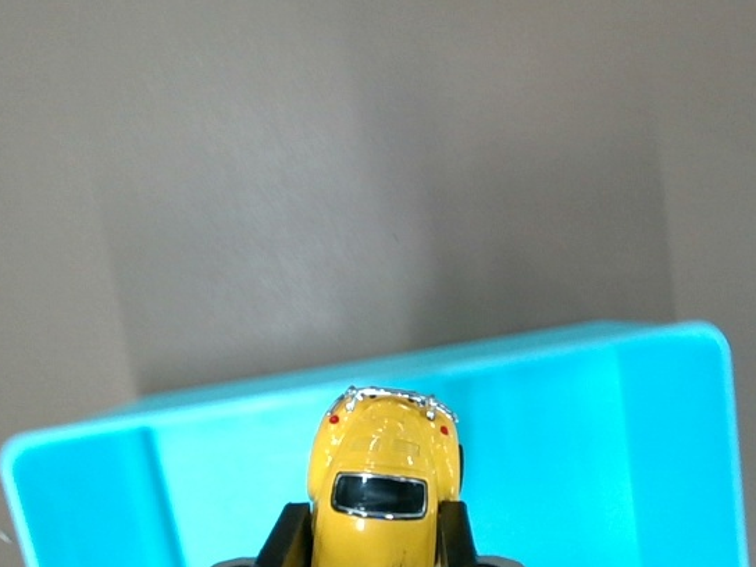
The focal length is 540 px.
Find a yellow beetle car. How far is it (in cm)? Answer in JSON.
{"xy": [385, 457], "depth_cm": 14.8}
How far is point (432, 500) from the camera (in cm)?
14.7
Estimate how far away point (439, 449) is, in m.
0.16
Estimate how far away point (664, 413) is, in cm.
29.3
